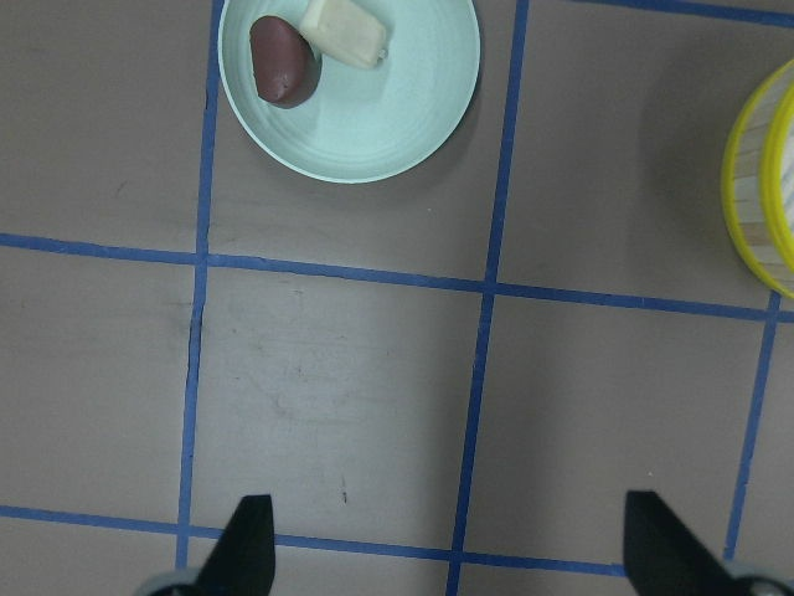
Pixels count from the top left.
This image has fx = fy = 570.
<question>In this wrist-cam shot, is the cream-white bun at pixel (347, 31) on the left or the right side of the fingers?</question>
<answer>Left for the cream-white bun at pixel (347, 31).</answer>
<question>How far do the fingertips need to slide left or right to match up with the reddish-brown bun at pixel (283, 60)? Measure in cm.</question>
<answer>Looks like 9.9 cm to the left.</answer>
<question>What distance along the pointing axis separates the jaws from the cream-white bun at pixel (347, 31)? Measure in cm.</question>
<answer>Around 28.9 cm to go.</answer>
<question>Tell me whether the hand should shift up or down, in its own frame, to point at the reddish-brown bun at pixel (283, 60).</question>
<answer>The gripper should go up.</answer>
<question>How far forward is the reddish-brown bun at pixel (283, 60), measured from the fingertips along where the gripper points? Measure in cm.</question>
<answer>28.4 cm ahead.</answer>
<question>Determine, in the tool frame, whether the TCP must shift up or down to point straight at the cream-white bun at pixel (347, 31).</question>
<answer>Move the gripper up.</answer>
